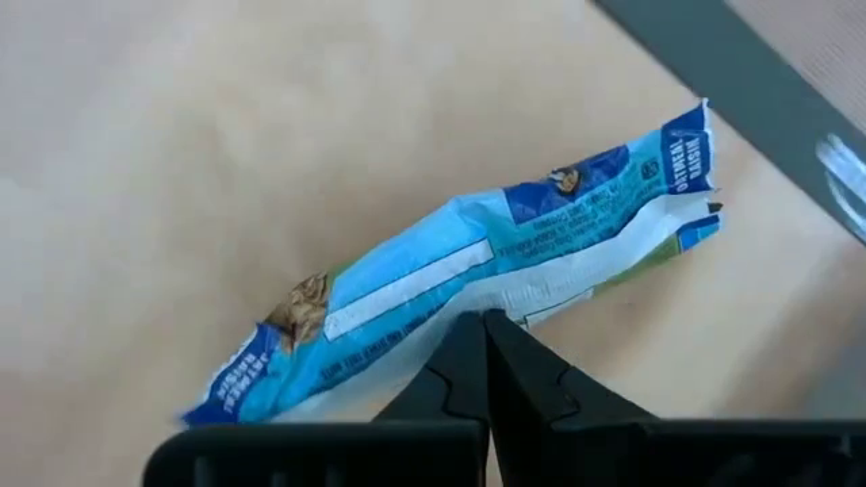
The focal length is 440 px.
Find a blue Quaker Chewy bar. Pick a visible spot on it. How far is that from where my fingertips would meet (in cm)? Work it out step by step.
Where the fingertips would meet: at (477, 324), depth ~ 11.0 cm
Blue Quaker Chewy bar: at (521, 248), depth ~ 10.4 cm
Ahead = object depth - fingertip depth = 10.4 - 11.0 = -0.6 cm
Right of the fingertips ~ 1.0 cm
Down from the fingertips ~ -1.9 cm
Total distance = sqrt(ahead**2 + right**2 + down**2) = sqrt((-0.6)**2 + 1.0**2 + (-1.9)**2) = 2.2 cm
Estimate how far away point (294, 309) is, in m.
0.104
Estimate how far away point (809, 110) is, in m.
0.138
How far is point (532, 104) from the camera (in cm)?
12.4
